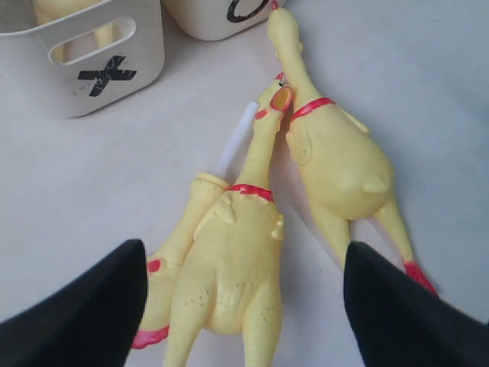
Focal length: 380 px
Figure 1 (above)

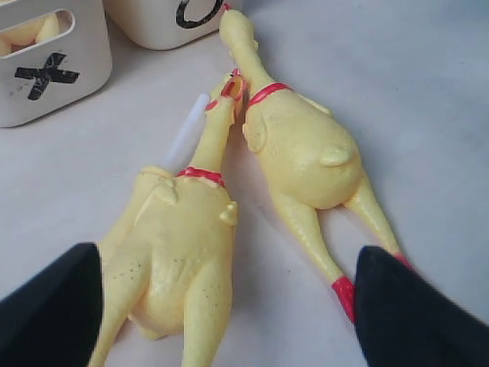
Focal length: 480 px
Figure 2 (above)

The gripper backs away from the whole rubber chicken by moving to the right.
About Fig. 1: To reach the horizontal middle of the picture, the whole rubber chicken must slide left.
